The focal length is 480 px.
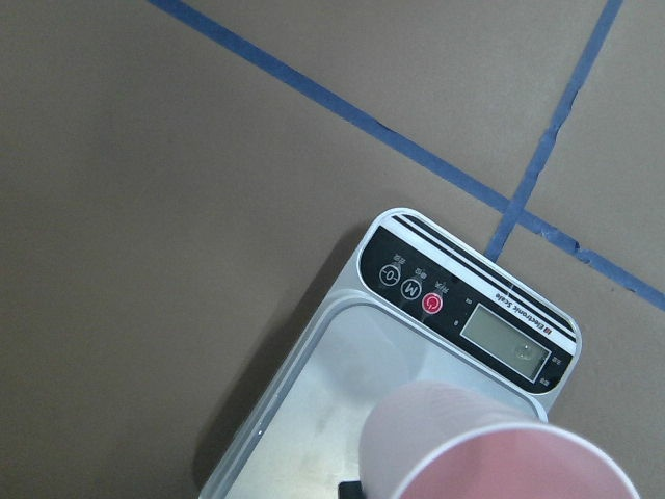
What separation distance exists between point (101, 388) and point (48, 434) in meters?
0.036

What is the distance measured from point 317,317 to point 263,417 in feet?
0.195

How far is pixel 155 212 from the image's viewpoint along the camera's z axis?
26.7 cm

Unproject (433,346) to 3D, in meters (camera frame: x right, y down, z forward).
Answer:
(0.056, 0.052, 0.268)

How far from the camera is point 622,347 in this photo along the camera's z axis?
0.310 metres

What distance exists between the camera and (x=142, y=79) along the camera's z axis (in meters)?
0.266

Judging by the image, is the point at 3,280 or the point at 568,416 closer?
the point at 3,280

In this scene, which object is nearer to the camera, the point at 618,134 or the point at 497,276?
the point at 497,276

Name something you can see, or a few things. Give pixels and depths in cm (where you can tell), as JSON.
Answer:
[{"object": "cup", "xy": [489, 447]}, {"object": "scale", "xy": [468, 312], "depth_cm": 27.4}]

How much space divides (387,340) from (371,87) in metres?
0.147

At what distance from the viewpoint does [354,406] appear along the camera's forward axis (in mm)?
262

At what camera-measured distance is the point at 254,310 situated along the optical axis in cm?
27.5

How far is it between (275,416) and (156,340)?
78mm

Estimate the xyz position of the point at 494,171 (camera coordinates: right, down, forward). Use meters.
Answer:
(0.099, -0.050, 0.297)

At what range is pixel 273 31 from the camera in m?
0.277

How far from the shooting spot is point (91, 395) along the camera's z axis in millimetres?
261

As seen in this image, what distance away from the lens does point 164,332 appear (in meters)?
0.267

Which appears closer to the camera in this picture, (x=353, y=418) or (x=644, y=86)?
(x=353, y=418)
